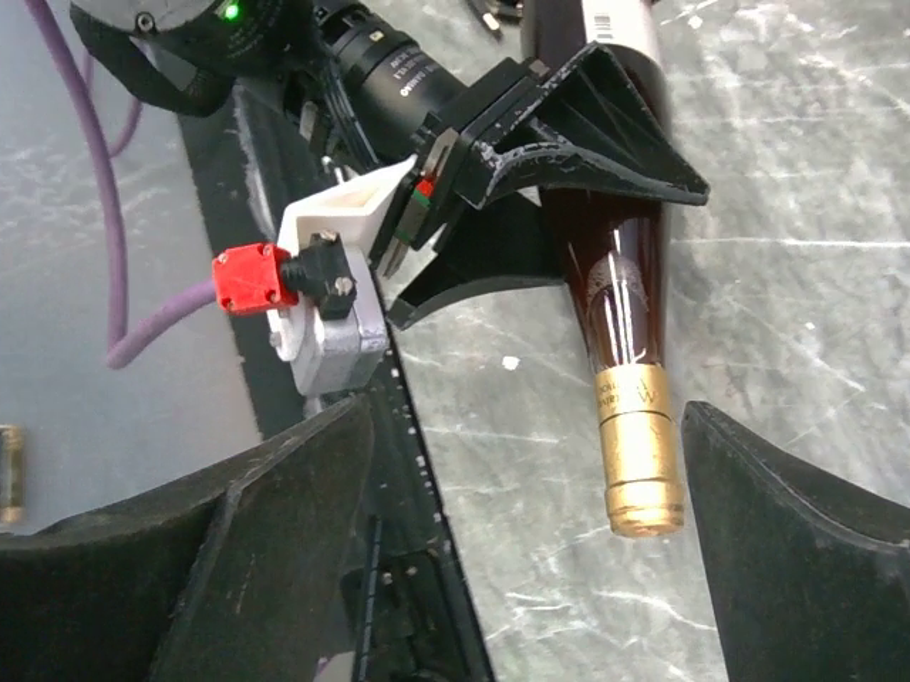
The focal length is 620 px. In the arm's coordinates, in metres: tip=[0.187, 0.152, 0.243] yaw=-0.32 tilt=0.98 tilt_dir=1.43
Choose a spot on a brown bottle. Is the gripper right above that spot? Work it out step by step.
Brown bottle: at (605, 226)
Spot straight below the gripper: (594, 406)
Error right in the picture ≈ 0.003 m
Error up in the picture ≈ 0.075 m
Picture right, in the arm's axes = (cos(yaw), sin(yaw)) = (cos(-0.32), sin(-0.32)) = (0.949, -0.315)
Picture up, in the arm's axes = (-sin(yaw), cos(yaw)) = (0.315, 0.949)
Move = error right × picture right + error up × picture up = 0.003 × (0.949, -0.315) + 0.075 × (0.315, 0.949) = (0.026, 0.070) m
Goal = tip + move = (0.187, 0.152) + (0.026, 0.070) = (0.213, 0.222) m
Length of the move = √(0.026² + 0.070²) = 0.075 m
Lined up (within 0.02 m)? 0.075 ≥ 0.02, so no
